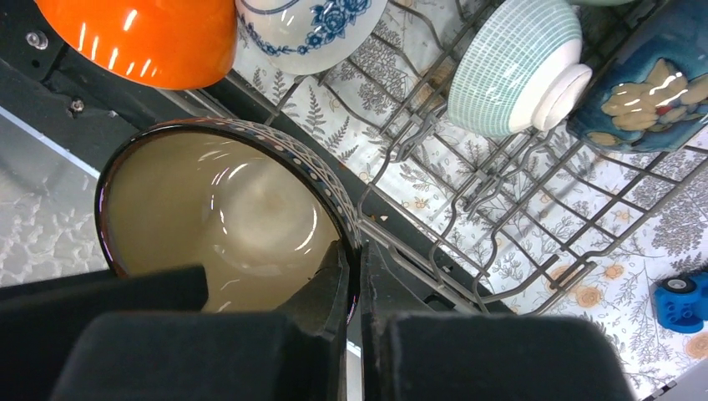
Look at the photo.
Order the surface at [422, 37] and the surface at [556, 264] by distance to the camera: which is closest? the surface at [422, 37]
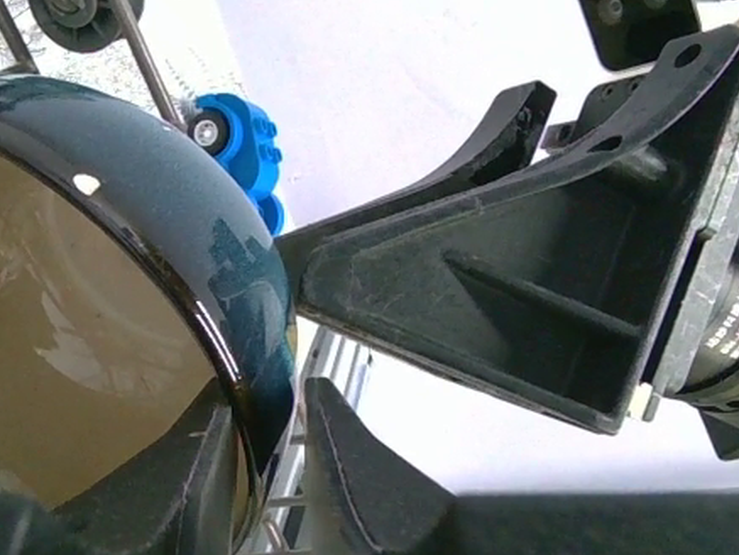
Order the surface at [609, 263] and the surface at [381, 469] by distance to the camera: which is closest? the surface at [381, 469]
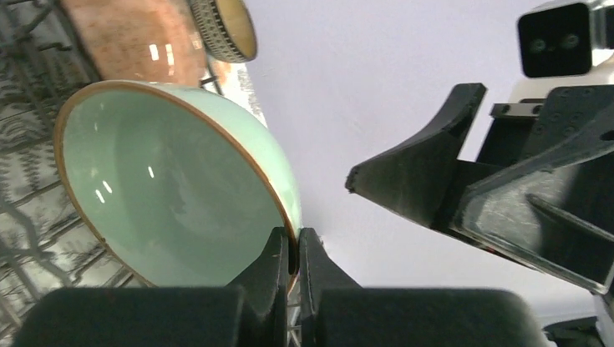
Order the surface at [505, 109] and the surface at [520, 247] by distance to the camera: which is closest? the surface at [520, 247]
